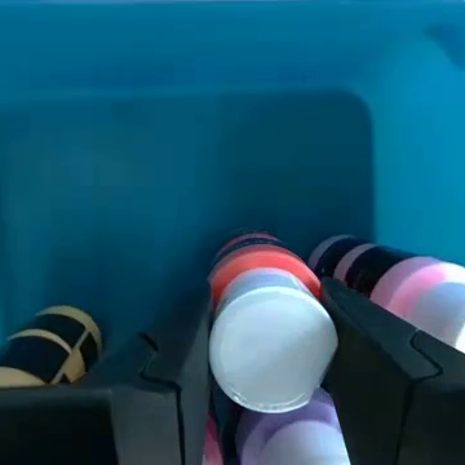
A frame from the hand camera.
| true width of the white cap at <271, 333> | 2.4 cm. |
